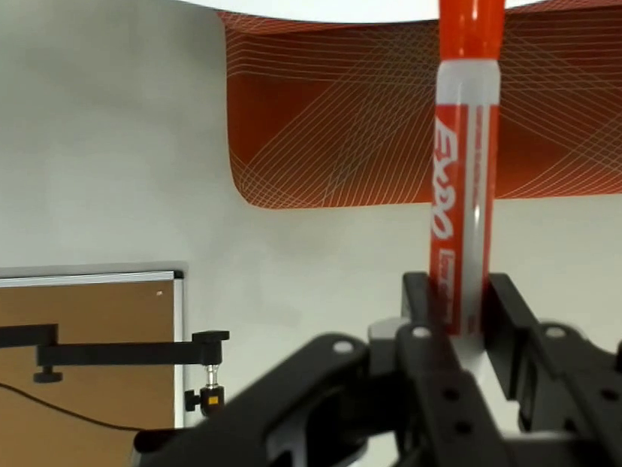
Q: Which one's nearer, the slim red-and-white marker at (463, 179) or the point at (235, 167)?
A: The slim red-and-white marker at (463, 179)
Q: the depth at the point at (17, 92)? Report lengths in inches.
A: 53.5 inches
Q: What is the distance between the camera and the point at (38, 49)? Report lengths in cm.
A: 135.3 centimetres
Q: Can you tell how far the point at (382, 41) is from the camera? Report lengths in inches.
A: 42.5 inches
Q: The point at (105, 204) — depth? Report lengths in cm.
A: 131.9 centimetres
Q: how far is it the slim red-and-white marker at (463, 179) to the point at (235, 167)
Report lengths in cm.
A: 103.1 centimetres
